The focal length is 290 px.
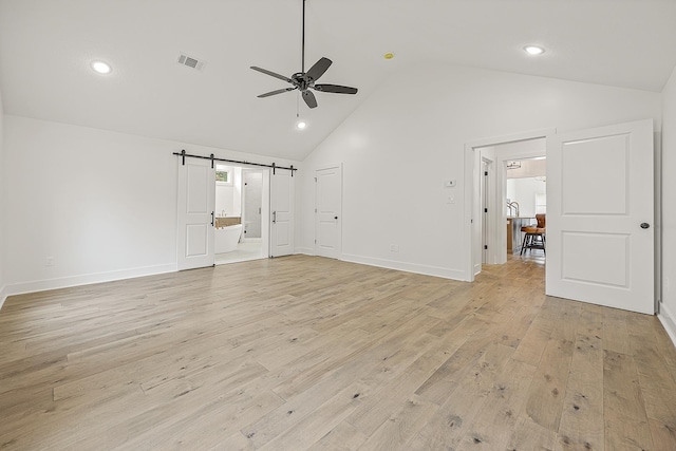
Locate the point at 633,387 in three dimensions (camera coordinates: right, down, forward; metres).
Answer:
(1.86, 1.02, 1.81)

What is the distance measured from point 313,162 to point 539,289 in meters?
5.30

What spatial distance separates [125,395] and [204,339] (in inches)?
30.3

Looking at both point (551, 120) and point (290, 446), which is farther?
point (551, 120)

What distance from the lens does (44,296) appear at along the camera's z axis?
3.80m

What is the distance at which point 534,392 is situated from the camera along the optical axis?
1753 millimetres

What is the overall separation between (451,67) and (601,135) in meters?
2.38

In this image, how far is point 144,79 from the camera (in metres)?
3.94

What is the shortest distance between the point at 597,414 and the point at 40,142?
6.56 m

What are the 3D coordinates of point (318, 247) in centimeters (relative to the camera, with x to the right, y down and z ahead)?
(-49, 55, 715)

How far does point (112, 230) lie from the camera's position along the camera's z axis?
15.3ft

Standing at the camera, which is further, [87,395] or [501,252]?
[501,252]

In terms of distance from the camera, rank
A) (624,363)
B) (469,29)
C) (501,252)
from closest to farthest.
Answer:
(624,363), (469,29), (501,252)

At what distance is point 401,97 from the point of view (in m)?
5.33

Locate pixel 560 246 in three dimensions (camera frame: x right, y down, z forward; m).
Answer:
(2.83, 0.27, 3.64)

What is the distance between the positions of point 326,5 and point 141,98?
2990mm

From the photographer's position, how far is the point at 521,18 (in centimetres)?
243

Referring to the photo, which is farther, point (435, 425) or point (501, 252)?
point (501, 252)

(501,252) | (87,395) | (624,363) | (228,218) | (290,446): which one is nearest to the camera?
(290,446)

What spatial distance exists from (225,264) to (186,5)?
444cm

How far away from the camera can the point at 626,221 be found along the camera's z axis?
319cm

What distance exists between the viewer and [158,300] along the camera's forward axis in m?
3.59

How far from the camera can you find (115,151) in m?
4.69
